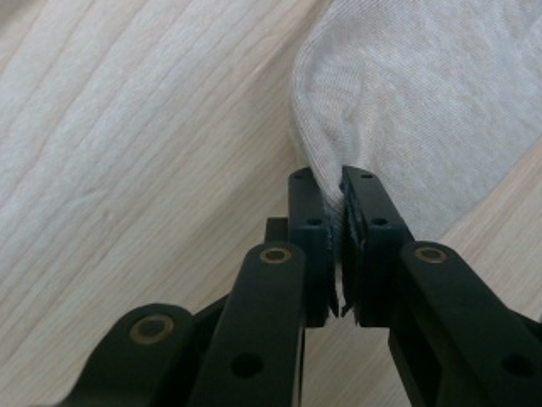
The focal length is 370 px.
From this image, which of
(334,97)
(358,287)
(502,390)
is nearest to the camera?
(502,390)

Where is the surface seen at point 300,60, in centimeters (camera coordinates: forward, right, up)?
(10.6, 0.9, 4.1)

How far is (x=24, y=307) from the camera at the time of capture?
0.111m

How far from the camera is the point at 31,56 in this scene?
111 mm

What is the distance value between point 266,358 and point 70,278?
83 mm

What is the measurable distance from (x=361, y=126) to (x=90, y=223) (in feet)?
0.275

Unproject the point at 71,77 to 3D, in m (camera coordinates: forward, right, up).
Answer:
(0.112, -0.058, 0.037)

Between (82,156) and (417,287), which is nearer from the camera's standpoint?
(417,287)

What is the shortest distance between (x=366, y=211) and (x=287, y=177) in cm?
3.9

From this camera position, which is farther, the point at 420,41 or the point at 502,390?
the point at 420,41

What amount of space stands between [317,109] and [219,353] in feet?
0.232

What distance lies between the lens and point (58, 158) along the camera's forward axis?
0.112 meters

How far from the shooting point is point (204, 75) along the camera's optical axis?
11.4 cm

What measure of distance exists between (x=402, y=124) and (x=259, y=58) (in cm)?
4.9

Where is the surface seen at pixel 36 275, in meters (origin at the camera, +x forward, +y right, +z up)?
(0.111, -0.067, -0.021)

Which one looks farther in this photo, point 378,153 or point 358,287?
point 378,153

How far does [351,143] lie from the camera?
4.04 inches

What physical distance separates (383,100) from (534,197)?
68mm

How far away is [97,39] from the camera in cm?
11.3

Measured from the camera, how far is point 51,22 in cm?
11.2

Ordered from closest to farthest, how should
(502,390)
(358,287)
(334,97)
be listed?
(502,390) < (358,287) < (334,97)

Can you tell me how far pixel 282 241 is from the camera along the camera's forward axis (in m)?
0.086

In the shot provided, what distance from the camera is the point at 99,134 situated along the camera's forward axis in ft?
0.369
